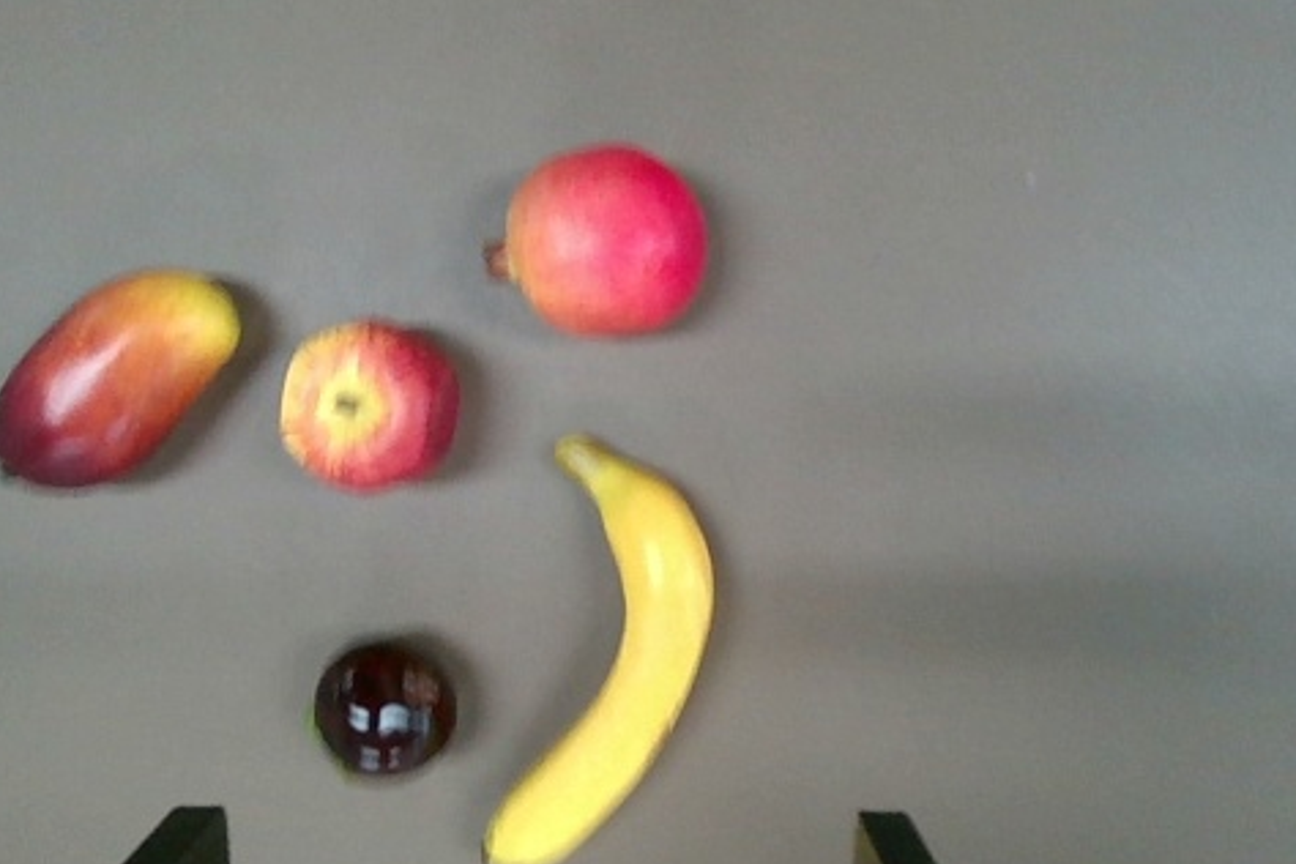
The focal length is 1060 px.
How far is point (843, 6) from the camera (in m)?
0.440
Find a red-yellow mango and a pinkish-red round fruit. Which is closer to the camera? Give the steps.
Red-yellow mango: pixel (110, 373), depth ≈ 42.8 cm
Pinkish-red round fruit: pixel (605, 236), depth ≈ 38.9 cm
Compare the depths: 38.9 < 42.8
Closer: pinkish-red round fruit
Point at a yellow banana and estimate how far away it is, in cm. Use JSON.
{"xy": [622, 665], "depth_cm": 44.0}
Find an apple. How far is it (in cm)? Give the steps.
Position in the image: (370, 400)
Edges: (280, 407), (457, 407)
Span in pixels = 457 - 280 = 177 px
Physical span ≈ 6.9 cm
Distance from the camera = focal length × physical span / span in pixels = 1060 × 6.9 / 177 = 41.3 cm
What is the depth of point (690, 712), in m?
0.474
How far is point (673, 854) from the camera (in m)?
0.481
